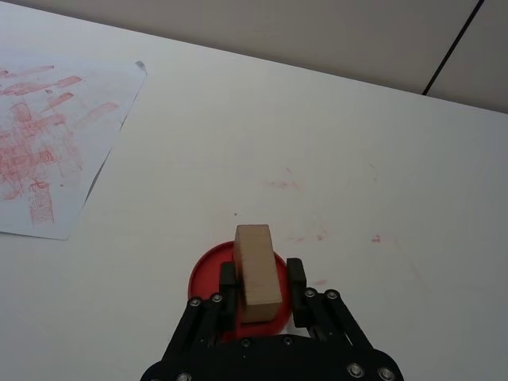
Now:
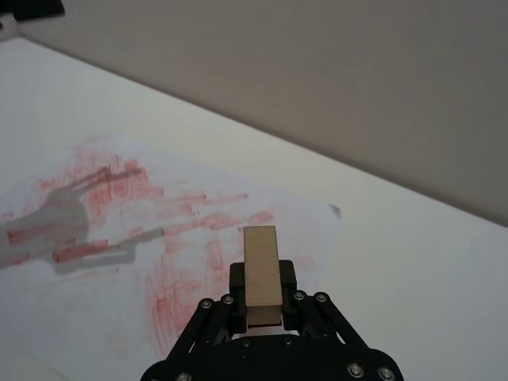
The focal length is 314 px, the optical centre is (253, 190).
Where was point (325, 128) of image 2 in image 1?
out of view
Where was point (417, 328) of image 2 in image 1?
[208, 130]
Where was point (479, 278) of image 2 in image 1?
[257, 94]
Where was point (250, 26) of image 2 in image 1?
out of view
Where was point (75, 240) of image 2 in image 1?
out of view
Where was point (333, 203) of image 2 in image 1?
[140, 63]
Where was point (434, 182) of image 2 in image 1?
[224, 34]
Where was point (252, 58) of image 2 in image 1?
out of view
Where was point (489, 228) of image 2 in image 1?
[267, 63]
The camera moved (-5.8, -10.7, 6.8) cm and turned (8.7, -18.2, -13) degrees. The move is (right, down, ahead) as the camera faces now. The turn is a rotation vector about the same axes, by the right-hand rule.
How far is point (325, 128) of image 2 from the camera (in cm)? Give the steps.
Match in image 1: out of view, so can't triangulate
Depth: about 33.2 cm
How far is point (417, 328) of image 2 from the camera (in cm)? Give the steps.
Match in image 1: (208, 130)
Lens distortion: small
Corrected for the turn = (208, 130) rotated by (-8.7, 18.2, 13) degrees = (317, 181)
Shift in y = 181 - 328 = -147 px
Pixels from centre = 181 - 190 = -9 px
Depth = (focal length * move down - pixels from centre * move ahead) / shift = (314 * (-10.7) - (-9) * 6.8) / (-147) = (-3359.8 - (-61.2)) / (-147) = -3298.6 / (-147) = 22.4 cm
